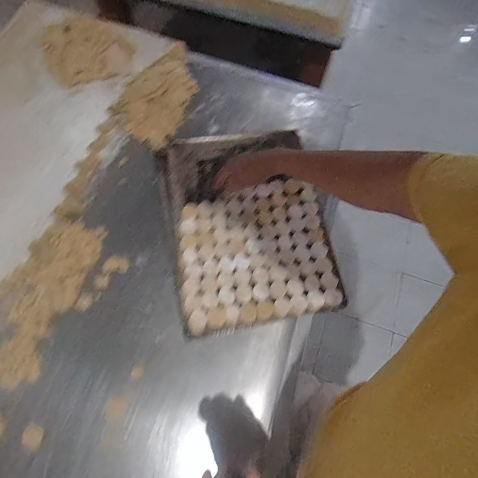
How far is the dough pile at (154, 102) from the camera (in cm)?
76.7
